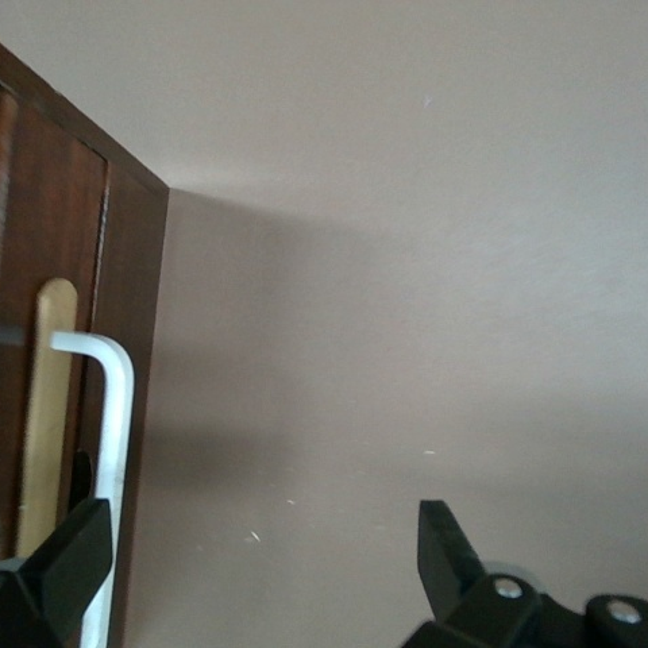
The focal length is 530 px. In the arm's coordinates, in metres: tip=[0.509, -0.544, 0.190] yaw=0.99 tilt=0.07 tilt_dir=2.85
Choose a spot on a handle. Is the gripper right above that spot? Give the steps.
Handle: pixel (116, 434)
Going straight down, the gripper lands at: (289, 415)
Offset right in the image ≈ -0.062 m
Offset up in the image ≈ 0.022 m (measured parallel to the ground, though from here the point appears below the landing spot)
Image right, in the arm's axes = (cos(yaw), sin(yaw)) = (cos(0.99), sin(0.99)) = (0.549, 0.836)
Image up, in the arm's axes = (-sin(yaw), cos(yaw)) = (-0.836, 0.549)
Move = offset right * image right + offset up * image up = -0.062 * (0.549, 0.836) + 0.022 * (-0.836, 0.549) = (-0.052, -0.040) m
New position = tip + move = (0.509, -0.544) + (-0.052, -0.040) = (0.457, -0.584) m
Length of the move = sqrt((-0.052)^2 + (-0.040)^2) = 0.066 m
Lined up (within 0.02 m)? 0.066 >= 0.02, so no
